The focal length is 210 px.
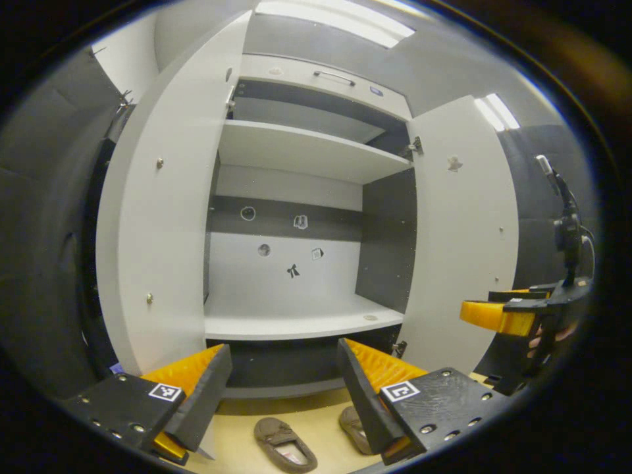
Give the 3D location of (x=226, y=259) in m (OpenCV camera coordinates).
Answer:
(-0.235, 0.067, 0.518)

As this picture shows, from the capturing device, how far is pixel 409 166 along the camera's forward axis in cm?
51.0

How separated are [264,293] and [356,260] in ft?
1.072

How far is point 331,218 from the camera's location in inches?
25.96

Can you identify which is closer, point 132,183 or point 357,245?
point 132,183

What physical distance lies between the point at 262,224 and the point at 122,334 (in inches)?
20.08

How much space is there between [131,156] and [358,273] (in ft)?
2.261

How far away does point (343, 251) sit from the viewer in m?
0.679

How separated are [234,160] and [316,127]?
0.295m

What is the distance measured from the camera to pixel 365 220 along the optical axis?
688 millimetres

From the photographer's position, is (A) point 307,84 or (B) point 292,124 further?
(B) point 292,124

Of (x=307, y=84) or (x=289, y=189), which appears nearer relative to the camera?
(x=307, y=84)

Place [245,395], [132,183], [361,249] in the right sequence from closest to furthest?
[132,183]
[245,395]
[361,249]

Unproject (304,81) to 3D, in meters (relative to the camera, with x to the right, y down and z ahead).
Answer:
(-0.005, -0.429, 0.381)

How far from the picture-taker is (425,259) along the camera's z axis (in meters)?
0.454

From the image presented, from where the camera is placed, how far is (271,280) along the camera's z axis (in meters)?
0.573

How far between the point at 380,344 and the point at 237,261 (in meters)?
0.491

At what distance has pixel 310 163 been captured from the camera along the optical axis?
1.786ft

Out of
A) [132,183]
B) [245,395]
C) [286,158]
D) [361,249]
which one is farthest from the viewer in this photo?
[361,249]

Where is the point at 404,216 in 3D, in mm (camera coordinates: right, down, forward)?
(243, -61, 537)

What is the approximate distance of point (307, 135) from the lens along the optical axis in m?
0.399

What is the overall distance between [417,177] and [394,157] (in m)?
0.083

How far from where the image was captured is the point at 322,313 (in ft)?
1.578
